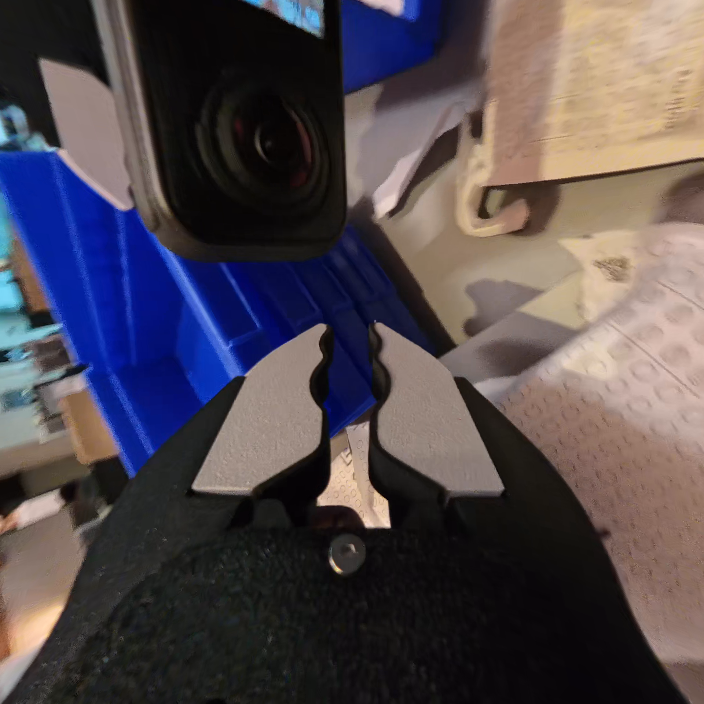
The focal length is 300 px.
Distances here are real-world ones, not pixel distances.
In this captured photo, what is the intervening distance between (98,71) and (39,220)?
157 mm

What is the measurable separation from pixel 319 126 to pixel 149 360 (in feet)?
1.396

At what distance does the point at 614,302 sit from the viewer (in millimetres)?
127

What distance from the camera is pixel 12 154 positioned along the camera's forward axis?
0.551ft

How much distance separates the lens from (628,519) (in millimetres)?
115

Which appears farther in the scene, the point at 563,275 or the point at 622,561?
the point at 563,275

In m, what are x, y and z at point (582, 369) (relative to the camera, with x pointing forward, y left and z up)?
(0.114, -0.089, -0.007)

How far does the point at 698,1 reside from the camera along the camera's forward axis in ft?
0.421

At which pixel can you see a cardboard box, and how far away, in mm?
(590, 76), 155 mm

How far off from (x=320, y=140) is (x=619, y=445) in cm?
14.4

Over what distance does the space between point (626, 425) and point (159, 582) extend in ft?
0.478

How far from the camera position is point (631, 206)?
0.176 m

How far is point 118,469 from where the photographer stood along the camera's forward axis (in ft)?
6.035

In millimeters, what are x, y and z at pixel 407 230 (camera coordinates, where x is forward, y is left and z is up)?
(279, -53, 115)

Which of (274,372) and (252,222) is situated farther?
(274,372)

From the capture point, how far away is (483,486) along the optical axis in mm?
63

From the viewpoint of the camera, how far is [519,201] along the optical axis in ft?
0.695

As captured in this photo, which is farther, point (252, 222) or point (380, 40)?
point (380, 40)
